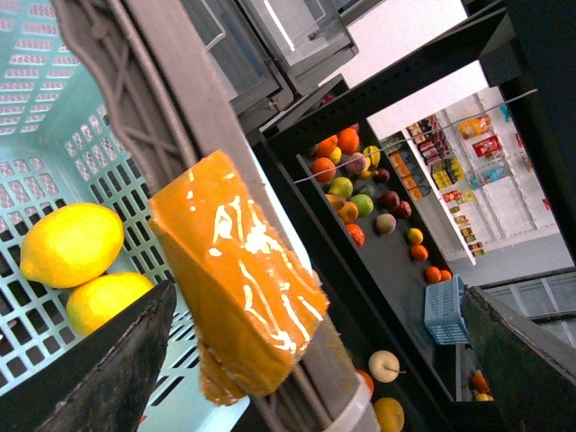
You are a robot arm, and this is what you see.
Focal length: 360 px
<question>Could you work out how far sideways the hand has to go to line up with the yellow fruit at (75, 243)?</question>
<answer>0.182 m to the left</answer>
<question>What left-right shift would put the TCP in line with the light-blue basket at (63, 157)?</question>
<answer>0.236 m to the left</answer>
<question>How far away does the light-blue basket at (63, 157) sit from the point where this was shot?</question>
<answer>0.363 m</answer>
<question>Determine if the end effector, advanced 0.07 m along its pointing direction, would still be short of the yellow fruit at (75, 243). Return a boolean.</question>
<answer>true</answer>
